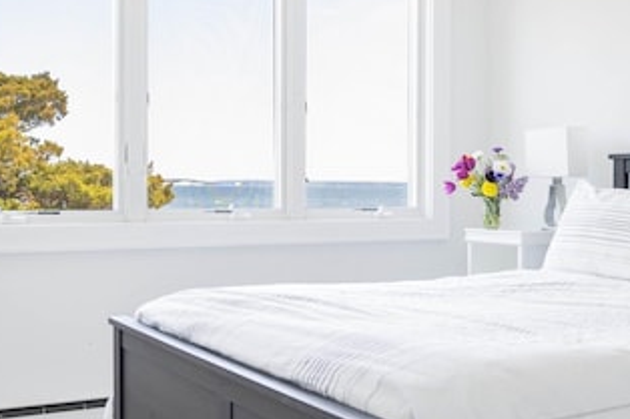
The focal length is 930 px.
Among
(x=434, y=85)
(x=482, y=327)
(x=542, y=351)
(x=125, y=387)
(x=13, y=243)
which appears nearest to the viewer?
(x=542, y=351)

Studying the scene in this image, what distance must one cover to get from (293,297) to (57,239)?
159cm

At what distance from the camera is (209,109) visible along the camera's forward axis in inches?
172

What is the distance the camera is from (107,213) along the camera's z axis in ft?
13.5

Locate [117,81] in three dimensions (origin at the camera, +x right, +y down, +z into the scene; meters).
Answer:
(-0.86, -0.56, 4.11)

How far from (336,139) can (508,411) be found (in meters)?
3.19

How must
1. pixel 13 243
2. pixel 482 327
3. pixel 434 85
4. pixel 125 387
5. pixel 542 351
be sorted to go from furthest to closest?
pixel 434 85 > pixel 13 243 > pixel 125 387 > pixel 482 327 > pixel 542 351

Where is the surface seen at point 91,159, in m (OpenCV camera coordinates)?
(-0.96, -0.22, 4.10)

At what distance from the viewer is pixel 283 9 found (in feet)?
14.8

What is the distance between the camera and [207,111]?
14.3 ft

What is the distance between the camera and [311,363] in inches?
76.5

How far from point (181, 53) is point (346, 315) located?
229 centimetres

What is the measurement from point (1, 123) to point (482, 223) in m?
2.46

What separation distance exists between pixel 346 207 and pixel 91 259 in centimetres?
133

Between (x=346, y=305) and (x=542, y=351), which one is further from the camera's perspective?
(x=346, y=305)

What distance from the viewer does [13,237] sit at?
3.81 m

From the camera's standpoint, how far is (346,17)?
15.6 feet

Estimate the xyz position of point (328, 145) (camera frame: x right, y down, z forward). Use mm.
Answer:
(68, -325, 4690)

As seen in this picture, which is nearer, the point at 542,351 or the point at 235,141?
the point at 542,351

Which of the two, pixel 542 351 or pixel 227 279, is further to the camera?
pixel 227 279

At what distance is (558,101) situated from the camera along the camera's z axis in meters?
4.53

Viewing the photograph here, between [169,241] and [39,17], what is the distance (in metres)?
1.11

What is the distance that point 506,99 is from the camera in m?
4.87
